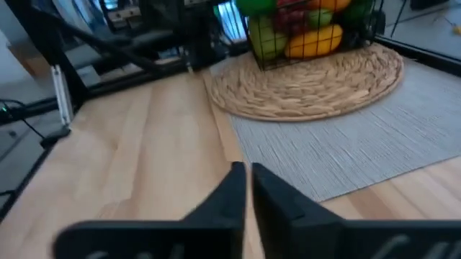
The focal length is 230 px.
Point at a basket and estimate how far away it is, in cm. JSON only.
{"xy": [298, 31], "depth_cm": 45.3}
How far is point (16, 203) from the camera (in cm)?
35.6
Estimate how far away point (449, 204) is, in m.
0.21
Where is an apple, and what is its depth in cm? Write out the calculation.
Pixel: (269, 40)
Edges: (262, 15), (274, 57)
Span in pixels = √((274 − 262)² + (57 − 15)²) = 44 px
True span ≈ 8.4 cm
Distance from the camera = focal length × true span ÷ span in pixels = 230 × 8.4 ÷ 44 = 43.9 cm
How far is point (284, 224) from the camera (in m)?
0.06
